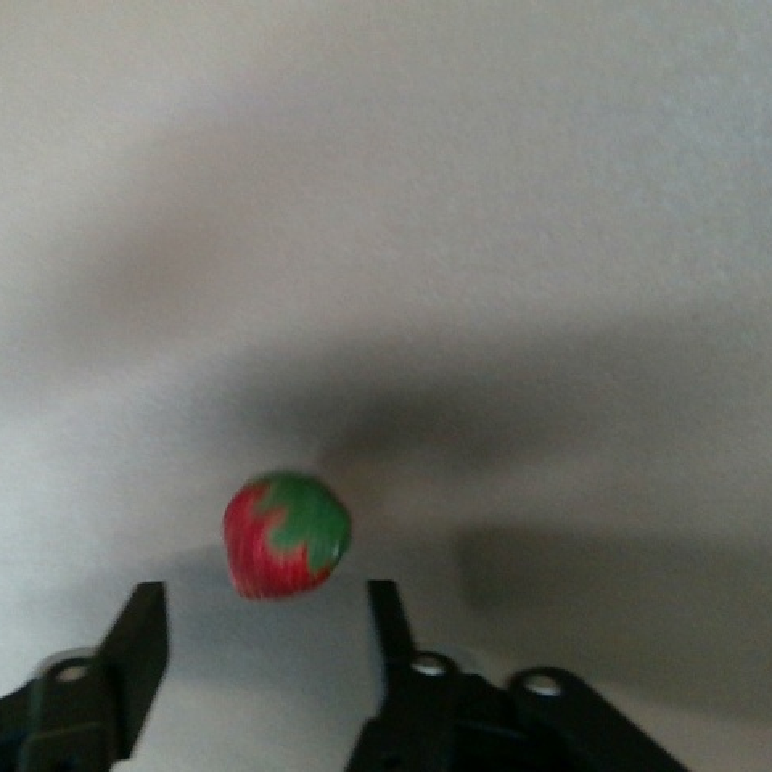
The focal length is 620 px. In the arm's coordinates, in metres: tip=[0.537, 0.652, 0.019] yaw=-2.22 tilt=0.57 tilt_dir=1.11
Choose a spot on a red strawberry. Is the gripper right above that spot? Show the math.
Red strawberry: at (288, 526)
Going straight down, the gripper lands at: (309, 579)
Gap right in the image: about 0.008 m (measured in the arm's xy plane; from this camera angle, the point appears left of the landing spot)
Gap up in the image: about 0.027 m
Image right, in the arm's axes = (cos(yaw), sin(yaw)) = (cos(-2.22), sin(-2.22)) = (-0.605, -0.797)
Image up, in the arm's axes = (-sin(yaw), cos(yaw)) = (0.797, -0.605)
Move = gap right * image right + gap up * image up = 0.008 * (-0.605, -0.797) + 0.027 * (0.797, -0.605) = (0.017, -0.023) m
Goal = tip + move = (0.537, 0.652) + (0.017, -0.023) = (0.554, 0.629) m
Distance to move = sqrt(0.017^2 + (-0.023)^2) = 0.029 m
Lined up (within 0.02 m)? 0.029 >= 0.02, so no
